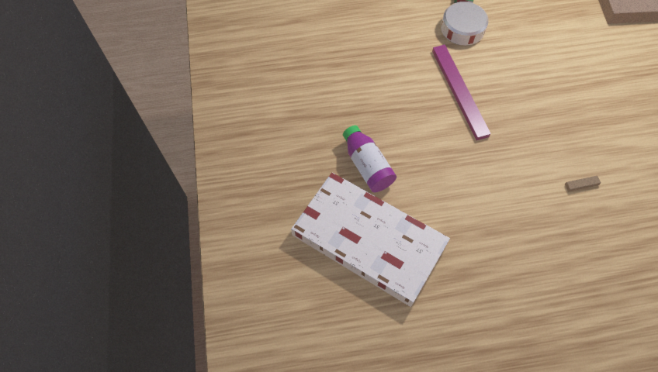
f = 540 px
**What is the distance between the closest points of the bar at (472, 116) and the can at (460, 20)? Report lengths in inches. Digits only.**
0.7

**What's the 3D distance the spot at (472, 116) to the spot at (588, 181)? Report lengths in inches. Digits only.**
8.6

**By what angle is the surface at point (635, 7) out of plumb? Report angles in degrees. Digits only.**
90

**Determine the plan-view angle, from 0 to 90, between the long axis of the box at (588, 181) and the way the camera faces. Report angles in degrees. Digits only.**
79

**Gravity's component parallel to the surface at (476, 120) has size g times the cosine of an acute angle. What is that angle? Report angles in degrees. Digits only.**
90

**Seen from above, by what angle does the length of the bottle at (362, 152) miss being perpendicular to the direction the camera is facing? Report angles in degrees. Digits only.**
62

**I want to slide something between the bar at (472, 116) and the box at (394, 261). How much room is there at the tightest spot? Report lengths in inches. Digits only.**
7.8

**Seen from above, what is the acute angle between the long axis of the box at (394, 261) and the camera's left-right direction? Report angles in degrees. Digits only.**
33

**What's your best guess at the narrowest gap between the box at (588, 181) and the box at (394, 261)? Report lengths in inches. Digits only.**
9.0

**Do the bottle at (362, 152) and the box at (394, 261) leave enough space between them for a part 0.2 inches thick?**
yes

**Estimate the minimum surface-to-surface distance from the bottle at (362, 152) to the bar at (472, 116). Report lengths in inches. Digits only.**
6.6

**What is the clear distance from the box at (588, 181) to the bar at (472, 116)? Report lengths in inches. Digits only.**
5.7

